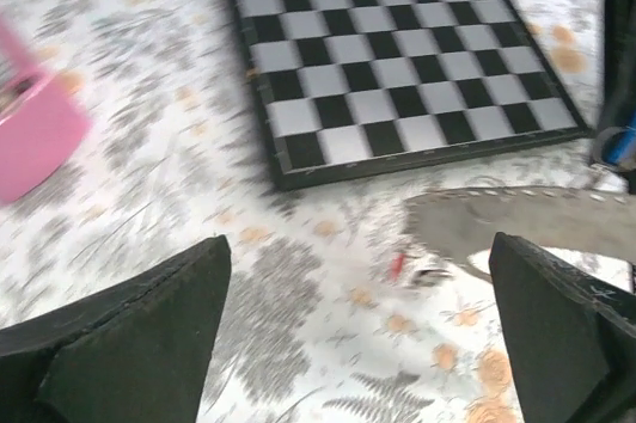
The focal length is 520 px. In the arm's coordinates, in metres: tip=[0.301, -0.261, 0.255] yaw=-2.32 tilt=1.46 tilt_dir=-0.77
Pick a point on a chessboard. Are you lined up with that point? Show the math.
Chessboard: at (403, 80)
Where the gripper would land, going straight down: (304, 403)
Error right in the picture ≈ 0.073 m
Error up in the picture ≈ 0.284 m
Picture right, in the arm's axes = (cos(yaw), sin(yaw)) = (cos(-2.32), sin(-2.32)) = (-0.681, -0.732)
Picture up, in the arm's axes = (-sin(yaw), cos(yaw)) = (0.732, -0.681)
Move = error right × picture right + error up × picture up = 0.073 × (-0.681, -0.732) + 0.284 × (0.732, -0.681) = (0.158, -0.247) m
New position = tip + move = (0.301, -0.261) + (0.158, -0.247) = (0.459, -0.508) m
Length of the move = √(0.158² + (-0.247)²) = 0.293 m
Lined up (within 0.02 m)? 0.293 ≥ 0.02, so no
